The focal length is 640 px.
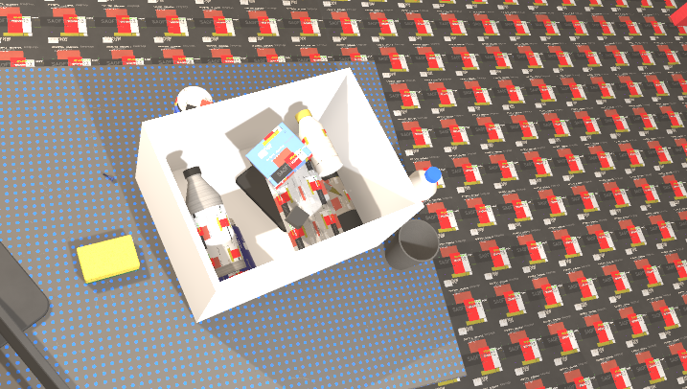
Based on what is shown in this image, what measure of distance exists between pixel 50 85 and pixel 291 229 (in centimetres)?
54.8

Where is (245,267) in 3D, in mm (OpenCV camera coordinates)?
(-174, 130, 1145)

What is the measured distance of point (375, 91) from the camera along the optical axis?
148.9 cm

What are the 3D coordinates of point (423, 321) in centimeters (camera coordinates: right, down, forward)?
(16.0, 25.6, 130.2)

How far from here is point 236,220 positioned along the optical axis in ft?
4.10

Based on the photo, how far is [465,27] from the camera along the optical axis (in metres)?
2.81

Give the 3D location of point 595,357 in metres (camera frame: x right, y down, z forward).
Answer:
(0.919, 0.596, 2.362)

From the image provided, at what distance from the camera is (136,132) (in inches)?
49.41

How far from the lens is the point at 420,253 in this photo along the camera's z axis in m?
1.32

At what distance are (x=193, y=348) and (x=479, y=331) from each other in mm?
1349

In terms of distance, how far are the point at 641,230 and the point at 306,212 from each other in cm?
202.1

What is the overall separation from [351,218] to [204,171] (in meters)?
0.30

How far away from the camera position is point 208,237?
3.540 ft

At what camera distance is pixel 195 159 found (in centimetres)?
124.4

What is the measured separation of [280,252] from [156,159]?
0.34m

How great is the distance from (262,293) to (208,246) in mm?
168

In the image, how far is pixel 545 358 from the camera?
2291 millimetres

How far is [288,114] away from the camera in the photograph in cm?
125.3
